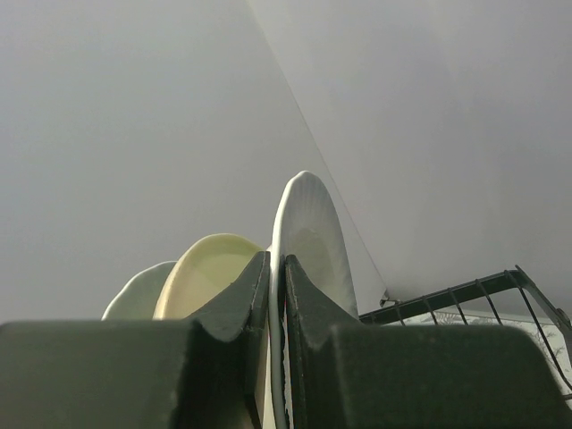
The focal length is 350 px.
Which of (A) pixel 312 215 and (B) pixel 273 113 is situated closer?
(A) pixel 312 215

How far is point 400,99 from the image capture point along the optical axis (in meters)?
0.475

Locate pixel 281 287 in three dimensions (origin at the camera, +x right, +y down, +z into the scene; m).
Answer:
(0.001, 0.025, 0.125)

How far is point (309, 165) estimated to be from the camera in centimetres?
59.5

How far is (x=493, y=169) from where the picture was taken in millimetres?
454

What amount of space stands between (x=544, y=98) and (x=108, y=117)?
48.3 centimetres

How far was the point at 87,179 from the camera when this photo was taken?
371 mm

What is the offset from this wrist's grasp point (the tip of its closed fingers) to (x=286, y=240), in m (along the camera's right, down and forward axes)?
(0.005, -0.008, 0.008)

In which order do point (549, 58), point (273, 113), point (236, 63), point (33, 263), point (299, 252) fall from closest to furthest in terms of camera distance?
point (299, 252) < point (33, 263) < point (549, 58) < point (236, 63) < point (273, 113)

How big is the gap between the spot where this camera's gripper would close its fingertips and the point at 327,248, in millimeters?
82

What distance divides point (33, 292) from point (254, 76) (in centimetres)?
39.9

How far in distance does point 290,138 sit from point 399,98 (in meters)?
0.176

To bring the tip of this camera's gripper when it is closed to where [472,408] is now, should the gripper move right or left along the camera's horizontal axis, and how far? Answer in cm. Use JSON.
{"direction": "right", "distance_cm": 1.7}

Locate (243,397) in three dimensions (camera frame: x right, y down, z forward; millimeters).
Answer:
(-7, 36, 71)

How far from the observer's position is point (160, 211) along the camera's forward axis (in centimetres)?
41.7

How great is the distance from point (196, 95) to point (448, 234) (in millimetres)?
433

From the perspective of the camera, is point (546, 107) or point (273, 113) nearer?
point (546, 107)

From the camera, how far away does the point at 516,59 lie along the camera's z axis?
1.229 ft

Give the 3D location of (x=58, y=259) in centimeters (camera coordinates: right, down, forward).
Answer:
(-21.9, 4.1, 34.5)

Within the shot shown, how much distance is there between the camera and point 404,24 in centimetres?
42.0

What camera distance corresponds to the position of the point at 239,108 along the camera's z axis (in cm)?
50.8

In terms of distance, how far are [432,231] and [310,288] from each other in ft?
1.723

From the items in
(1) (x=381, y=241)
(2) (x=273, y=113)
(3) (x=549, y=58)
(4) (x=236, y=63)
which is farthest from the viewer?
(1) (x=381, y=241)

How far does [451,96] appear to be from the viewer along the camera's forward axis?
17.09 inches

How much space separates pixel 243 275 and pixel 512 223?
495mm

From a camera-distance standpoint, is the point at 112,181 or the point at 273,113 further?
the point at 273,113

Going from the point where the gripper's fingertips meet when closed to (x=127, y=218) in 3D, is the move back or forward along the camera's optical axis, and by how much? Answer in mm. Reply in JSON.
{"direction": "forward", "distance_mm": 243}
